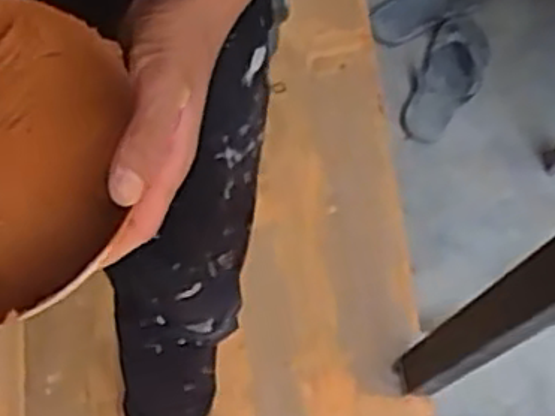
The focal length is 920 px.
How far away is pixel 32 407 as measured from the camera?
1.249 meters

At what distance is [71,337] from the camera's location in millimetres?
1282

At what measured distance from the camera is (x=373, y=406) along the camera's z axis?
134.1 centimetres

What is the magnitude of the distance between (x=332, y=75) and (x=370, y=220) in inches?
10.06

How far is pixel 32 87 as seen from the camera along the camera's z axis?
1.571 ft

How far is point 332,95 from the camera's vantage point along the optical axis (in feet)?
5.009

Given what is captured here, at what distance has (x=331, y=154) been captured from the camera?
4.848 ft

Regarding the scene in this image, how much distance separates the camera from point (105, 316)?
50.87 inches

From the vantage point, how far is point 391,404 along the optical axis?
134.6cm

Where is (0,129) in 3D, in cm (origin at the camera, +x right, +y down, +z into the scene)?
(-15.0, -4.3, 48.1)

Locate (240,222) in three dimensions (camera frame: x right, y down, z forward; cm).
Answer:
(-3.5, 1.3, 81.6)

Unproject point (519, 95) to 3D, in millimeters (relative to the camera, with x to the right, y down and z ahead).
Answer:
(422, -200, 1742)

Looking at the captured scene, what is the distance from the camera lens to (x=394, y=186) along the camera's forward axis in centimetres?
151.0

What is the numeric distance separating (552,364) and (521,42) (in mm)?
631
